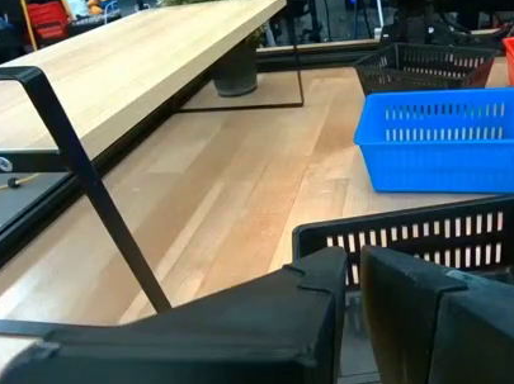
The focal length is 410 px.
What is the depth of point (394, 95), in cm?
43.0
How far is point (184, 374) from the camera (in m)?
0.036
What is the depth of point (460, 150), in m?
0.334
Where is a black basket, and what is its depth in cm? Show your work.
Position in the image: (411, 75)
Endpoints: (357, 70), (492, 61)
Span in pixels = √((492 - 357)² + (70 - 61)²) = 135 px
Actual span ≈ 17.3 cm
Distance = focal length × actual span / span in pixels = 410 × 17.3 / 135 = 52.5 cm
